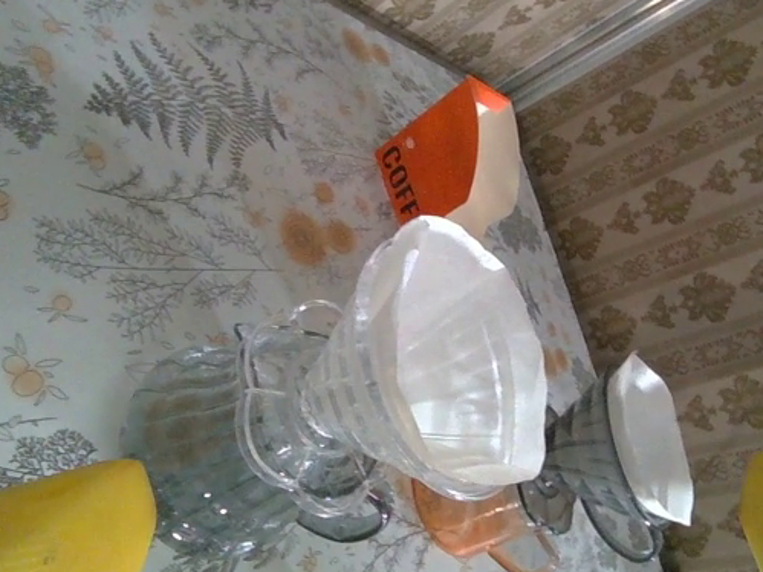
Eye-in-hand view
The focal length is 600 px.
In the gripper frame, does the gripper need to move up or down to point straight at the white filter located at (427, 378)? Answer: down
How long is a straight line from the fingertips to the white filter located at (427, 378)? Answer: 0.181 m
